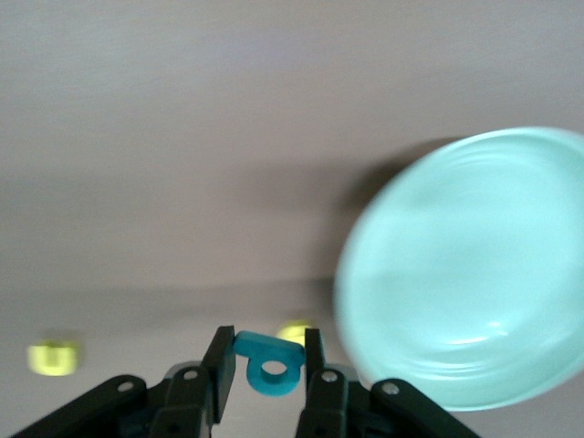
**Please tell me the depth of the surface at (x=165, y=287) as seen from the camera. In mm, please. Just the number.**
236

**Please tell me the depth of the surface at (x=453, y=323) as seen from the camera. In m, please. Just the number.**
0.249

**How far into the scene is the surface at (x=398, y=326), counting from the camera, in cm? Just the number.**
24.6

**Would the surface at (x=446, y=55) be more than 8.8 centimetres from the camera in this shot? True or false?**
True.

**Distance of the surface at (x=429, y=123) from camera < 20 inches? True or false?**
True.

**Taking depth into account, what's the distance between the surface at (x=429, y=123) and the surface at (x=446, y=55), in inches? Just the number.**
1.6

